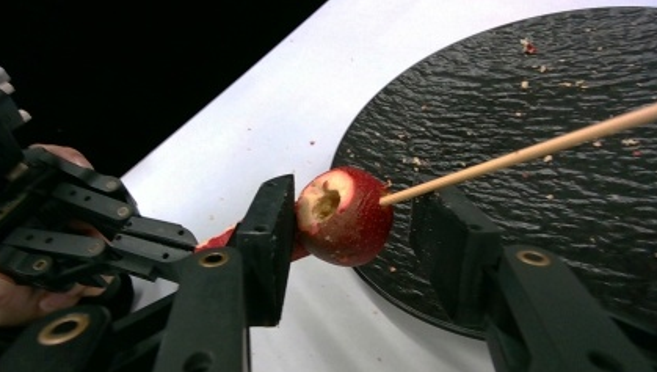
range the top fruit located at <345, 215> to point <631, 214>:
12 cm
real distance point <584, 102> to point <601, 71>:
2 cm
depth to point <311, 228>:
10 cm
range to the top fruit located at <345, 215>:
9 cm
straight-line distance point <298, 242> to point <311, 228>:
1 cm
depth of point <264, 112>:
39 cm
